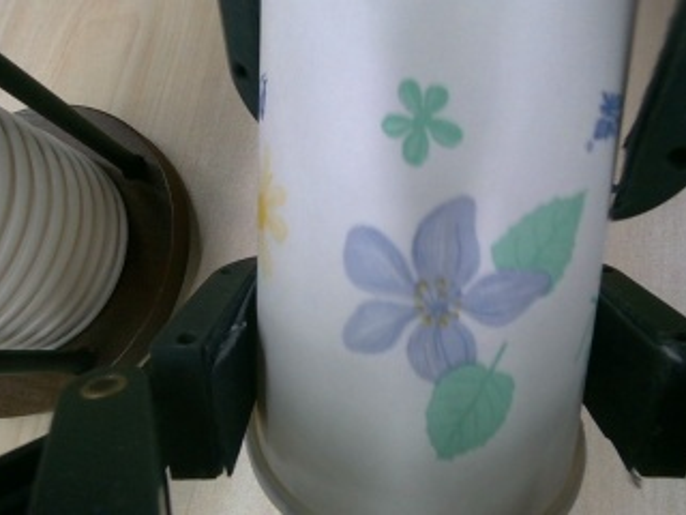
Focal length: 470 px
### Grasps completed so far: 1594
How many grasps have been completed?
1594 grasps

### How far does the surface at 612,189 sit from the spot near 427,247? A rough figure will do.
3 centimeters.

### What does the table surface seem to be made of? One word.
Wood

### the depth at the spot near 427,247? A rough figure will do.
5 centimeters.

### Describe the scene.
A white cylindrical object with a floral print sits between the dark jaws of a gripper, above a pale wood-grain surface. To the left is a ribbed, off-white round object on a dark brown base, with dark bars beside it.

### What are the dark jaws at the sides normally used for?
Gripping and holding objects

